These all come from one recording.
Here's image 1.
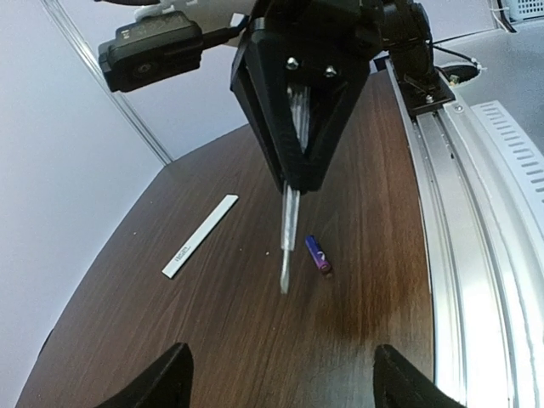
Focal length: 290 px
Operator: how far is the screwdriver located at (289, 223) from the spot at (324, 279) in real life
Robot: 0.097 m
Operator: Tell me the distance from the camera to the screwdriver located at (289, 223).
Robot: 0.151 m
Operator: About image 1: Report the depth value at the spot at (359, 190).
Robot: 0.285 m
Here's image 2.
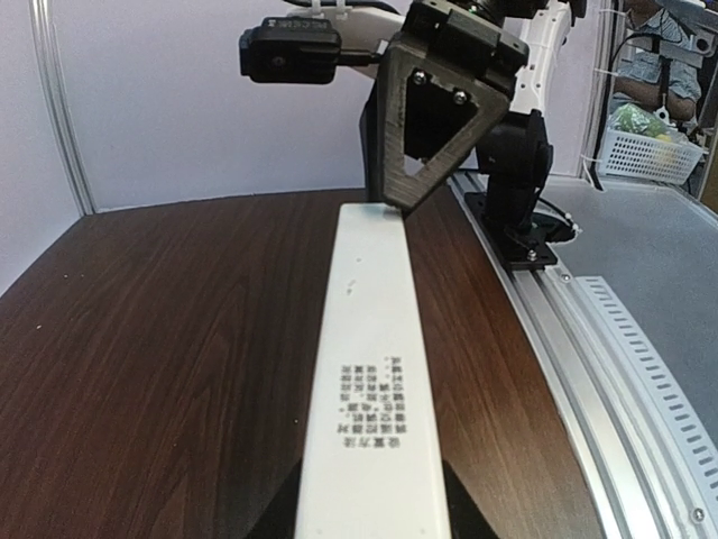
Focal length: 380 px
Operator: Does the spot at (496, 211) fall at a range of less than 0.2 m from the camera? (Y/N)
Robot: N
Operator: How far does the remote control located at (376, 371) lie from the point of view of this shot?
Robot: 0.093 m
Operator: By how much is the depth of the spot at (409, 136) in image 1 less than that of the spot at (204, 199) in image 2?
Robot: 0.295 m
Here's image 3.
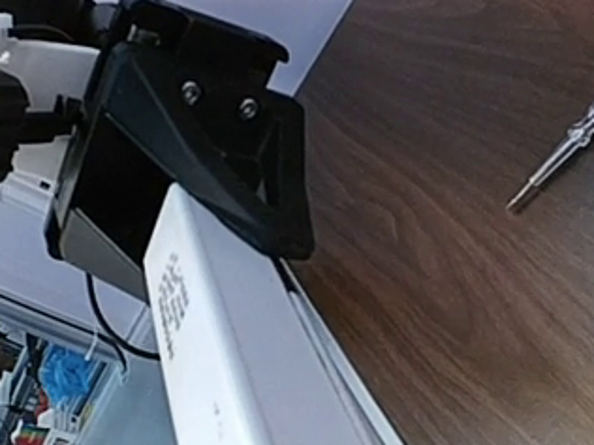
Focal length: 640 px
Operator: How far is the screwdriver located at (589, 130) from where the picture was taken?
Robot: 0.332 m
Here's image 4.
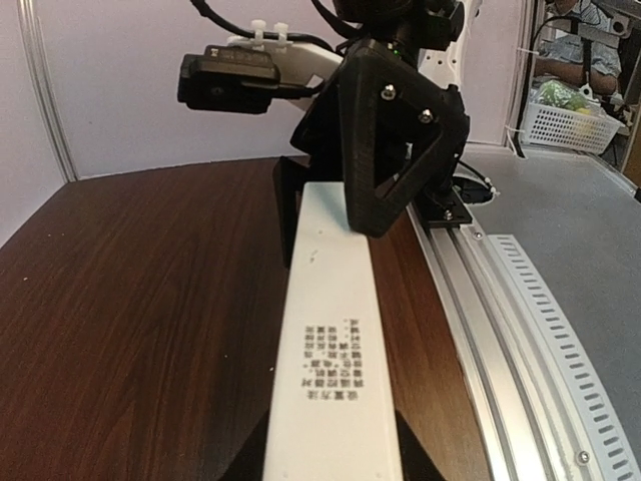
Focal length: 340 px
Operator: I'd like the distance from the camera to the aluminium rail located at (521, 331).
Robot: 0.271 m
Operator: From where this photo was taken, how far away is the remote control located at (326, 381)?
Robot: 0.078 m
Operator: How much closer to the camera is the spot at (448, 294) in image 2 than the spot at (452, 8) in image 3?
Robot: 0.142 m
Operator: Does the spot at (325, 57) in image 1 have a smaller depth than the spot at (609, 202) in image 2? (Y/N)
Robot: Y
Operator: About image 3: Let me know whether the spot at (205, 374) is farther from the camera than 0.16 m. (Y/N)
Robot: N
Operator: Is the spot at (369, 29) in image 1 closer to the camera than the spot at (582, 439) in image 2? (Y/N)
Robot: Y
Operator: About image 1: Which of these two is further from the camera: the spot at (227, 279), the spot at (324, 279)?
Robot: the spot at (227, 279)
